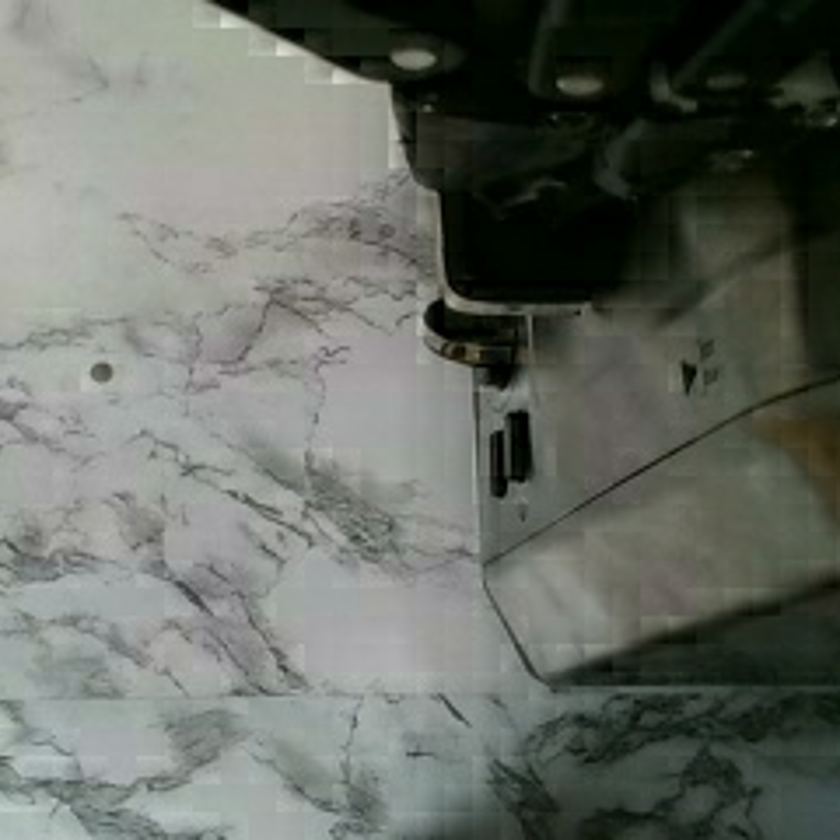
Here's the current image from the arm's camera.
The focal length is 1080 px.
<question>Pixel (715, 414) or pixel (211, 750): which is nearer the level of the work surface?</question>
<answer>pixel (211, 750)</answer>
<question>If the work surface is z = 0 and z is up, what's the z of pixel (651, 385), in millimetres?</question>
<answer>130 millimetres</answer>
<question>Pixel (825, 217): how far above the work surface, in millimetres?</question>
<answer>167 millimetres</answer>
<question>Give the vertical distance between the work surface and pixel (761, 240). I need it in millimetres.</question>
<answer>158 millimetres</answer>
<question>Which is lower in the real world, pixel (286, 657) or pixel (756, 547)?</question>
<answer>pixel (286, 657)</answer>
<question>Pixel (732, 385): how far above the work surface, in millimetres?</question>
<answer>150 millimetres</answer>
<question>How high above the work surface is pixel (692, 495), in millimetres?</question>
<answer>132 millimetres</answer>
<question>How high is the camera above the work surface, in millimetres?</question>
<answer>284 millimetres</answer>
